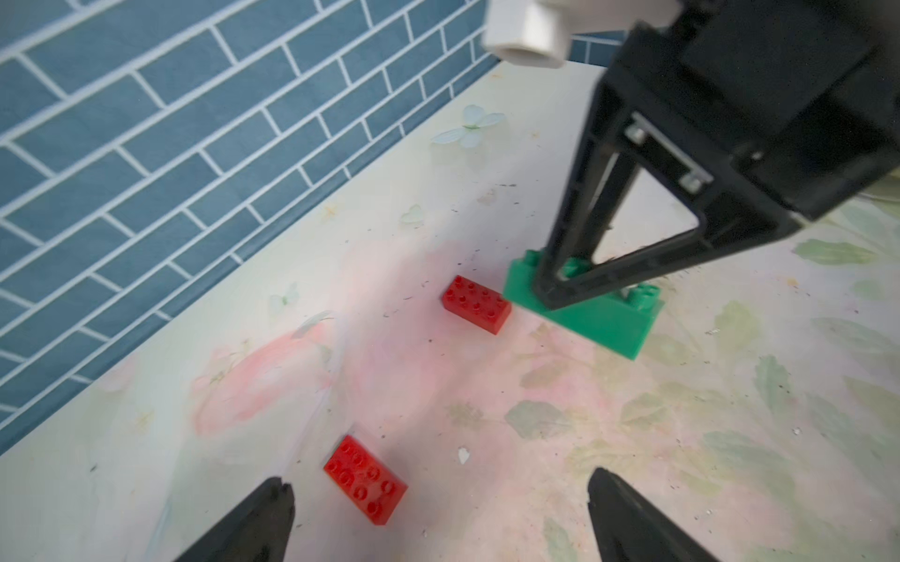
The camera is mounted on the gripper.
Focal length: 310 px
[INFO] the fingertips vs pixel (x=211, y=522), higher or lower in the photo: Higher.
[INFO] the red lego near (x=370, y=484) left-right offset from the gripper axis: 2 in left.
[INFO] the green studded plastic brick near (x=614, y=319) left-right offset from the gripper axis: 3 in right.
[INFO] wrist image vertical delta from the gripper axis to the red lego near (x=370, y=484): 6 in down.
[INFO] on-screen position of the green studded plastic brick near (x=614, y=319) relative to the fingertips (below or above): Above.
